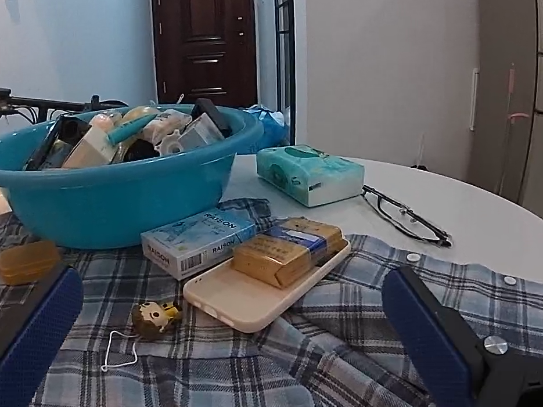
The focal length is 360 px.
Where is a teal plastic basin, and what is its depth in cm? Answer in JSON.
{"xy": [97, 207], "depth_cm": 28.6}
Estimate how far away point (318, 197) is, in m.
0.409
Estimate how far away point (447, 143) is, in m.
1.636
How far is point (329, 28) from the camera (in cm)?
147.4
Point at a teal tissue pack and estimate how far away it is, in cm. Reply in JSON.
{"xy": [310, 176], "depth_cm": 40.0}
